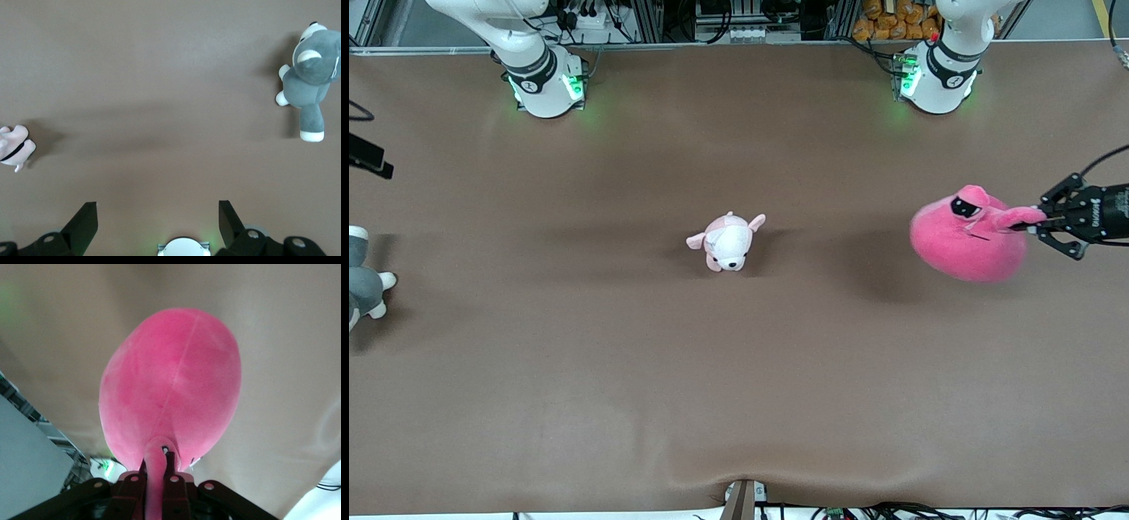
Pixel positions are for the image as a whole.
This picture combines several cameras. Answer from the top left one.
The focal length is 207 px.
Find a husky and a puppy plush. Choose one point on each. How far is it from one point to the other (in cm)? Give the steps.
Husky: pixel (309, 80), depth ≈ 46.9 cm
Puppy plush: pixel (13, 147), depth ≈ 57.8 cm
Gap across the image ≈ 78.0 cm
Depth gap = 57.8 - 46.9 = 10.9 cm
Distance = √(gap across the image² + depth gap²) = √(78.0² + 10.9²) = 78.8 cm
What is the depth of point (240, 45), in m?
0.56
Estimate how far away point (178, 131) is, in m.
0.63
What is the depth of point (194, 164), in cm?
65.2
